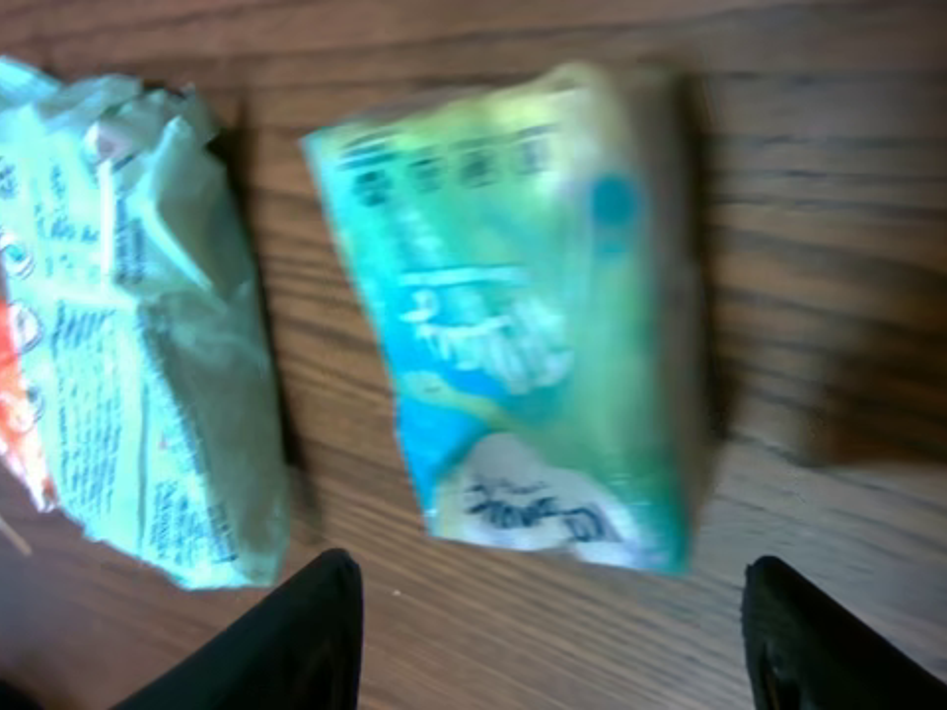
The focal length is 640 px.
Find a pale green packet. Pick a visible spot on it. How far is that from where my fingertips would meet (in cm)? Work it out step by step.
Where the fingertips would meet: pixel (567, 587), depth ≈ 9.5 cm
Pale green packet: pixel (121, 239), depth ≈ 12.7 cm
Ahead = object depth − fingertip depth = 12.7 − 9.5 = 3.2 cm
Right of the fingertips ≈ -8.9 cm
Down from the fingertips ≈ -5.7 cm
Total distance = √(ahead² + right² + down²) = √(3.2² + (-8.9)² + (-5.7)²) = 11.0 cm
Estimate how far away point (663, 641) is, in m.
0.140
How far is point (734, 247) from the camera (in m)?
0.101
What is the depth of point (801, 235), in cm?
9.5
